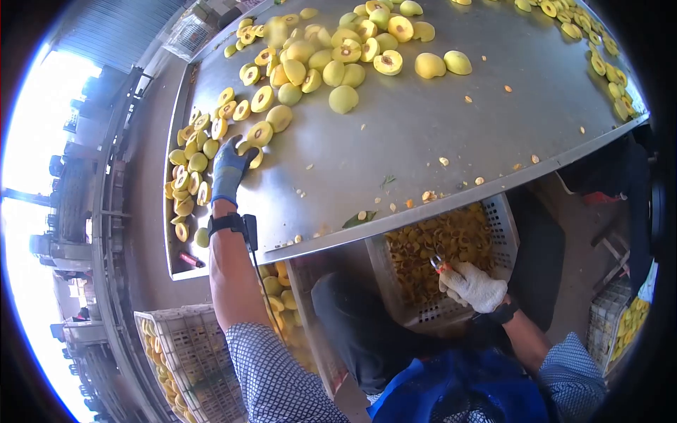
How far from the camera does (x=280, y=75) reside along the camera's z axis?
444 mm

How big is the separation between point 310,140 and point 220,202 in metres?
0.23

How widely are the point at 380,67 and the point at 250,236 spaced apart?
1.384ft

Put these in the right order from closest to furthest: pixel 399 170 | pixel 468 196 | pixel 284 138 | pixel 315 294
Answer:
pixel 468 196
pixel 399 170
pixel 315 294
pixel 284 138

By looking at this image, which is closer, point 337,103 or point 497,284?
point 497,284

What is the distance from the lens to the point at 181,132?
2.006ft

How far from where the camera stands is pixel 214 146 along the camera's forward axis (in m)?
0.56

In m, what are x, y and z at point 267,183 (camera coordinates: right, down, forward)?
(-0.147, -0.060, 0.468)

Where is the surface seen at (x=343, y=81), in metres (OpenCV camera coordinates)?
(0.021, -0.274, 0.405)

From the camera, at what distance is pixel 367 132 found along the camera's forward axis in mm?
391

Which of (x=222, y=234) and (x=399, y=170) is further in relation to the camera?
(x=399, y=170)

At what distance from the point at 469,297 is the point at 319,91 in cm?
53.6

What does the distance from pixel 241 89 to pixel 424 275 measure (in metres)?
0.83

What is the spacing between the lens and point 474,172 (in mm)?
309

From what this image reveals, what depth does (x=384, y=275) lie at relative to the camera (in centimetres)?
49.5

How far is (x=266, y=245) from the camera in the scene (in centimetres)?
44.7

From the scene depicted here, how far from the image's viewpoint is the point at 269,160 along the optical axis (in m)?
0.48

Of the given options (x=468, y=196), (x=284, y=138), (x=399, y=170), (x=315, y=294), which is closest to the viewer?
(x=468, y=196)

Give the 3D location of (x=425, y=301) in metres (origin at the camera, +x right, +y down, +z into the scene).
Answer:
(0.295, 0.294, 0.600)

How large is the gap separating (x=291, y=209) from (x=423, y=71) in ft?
1.30

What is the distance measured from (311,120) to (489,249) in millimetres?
623

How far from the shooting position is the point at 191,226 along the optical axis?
0.59 m

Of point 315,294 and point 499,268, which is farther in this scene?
point 499,268
